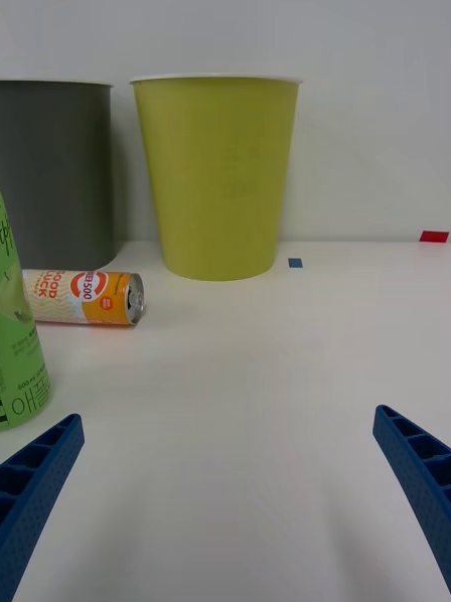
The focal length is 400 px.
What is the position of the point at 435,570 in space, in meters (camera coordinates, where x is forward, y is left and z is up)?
(0.188, -0.103, -0.132)

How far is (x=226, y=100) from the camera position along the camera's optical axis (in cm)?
40.3

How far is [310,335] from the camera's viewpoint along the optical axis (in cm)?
38.7

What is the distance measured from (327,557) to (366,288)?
1.141ft

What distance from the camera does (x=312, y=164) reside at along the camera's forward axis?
23.86 inches

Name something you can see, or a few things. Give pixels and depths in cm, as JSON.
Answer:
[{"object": "bin", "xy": [218, 176], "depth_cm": 44.6}]

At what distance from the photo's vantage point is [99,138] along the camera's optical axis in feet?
1.631

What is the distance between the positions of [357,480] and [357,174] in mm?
499

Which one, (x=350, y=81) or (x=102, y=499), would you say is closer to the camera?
(x=102, y=499)

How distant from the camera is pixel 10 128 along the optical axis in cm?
42.8

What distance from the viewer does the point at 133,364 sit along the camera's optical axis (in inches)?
13.59

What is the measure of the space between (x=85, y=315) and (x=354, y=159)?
458 millimetres

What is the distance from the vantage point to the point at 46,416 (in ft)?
0.942

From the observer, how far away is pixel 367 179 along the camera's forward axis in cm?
61.3

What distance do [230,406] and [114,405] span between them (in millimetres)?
88

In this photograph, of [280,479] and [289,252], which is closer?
[280,479]

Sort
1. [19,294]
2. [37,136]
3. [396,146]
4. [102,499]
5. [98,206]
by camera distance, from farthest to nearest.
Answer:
[396,146] → [98,206] → [37,136] → [19,294] → [102,499]

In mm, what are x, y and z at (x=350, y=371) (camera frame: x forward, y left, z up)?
(333, -107, -60)
